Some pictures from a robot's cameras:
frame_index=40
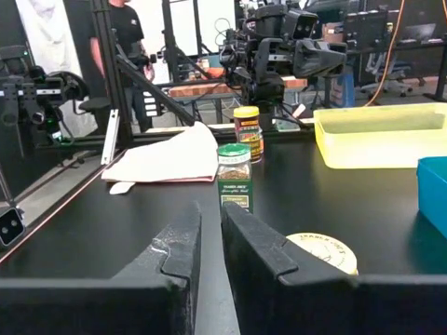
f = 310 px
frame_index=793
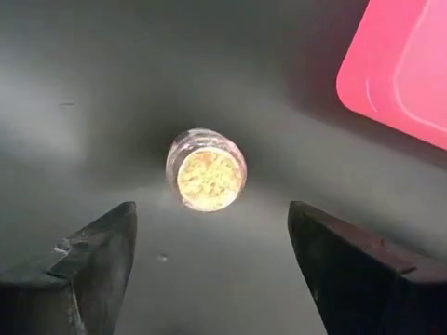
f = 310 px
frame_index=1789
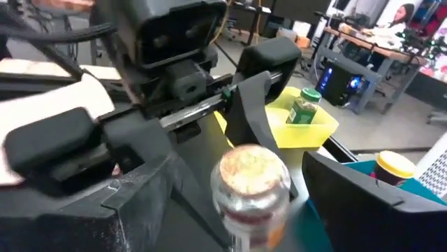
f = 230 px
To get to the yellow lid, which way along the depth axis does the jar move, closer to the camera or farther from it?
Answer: Farther.
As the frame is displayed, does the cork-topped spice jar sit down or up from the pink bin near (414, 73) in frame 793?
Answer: Down.
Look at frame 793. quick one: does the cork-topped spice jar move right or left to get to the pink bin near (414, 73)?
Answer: Right.
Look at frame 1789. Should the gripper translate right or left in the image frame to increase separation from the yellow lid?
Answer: Left.
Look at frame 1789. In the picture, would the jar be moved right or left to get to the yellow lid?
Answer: Right.
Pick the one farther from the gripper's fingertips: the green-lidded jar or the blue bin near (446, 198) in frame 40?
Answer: The blue bin.
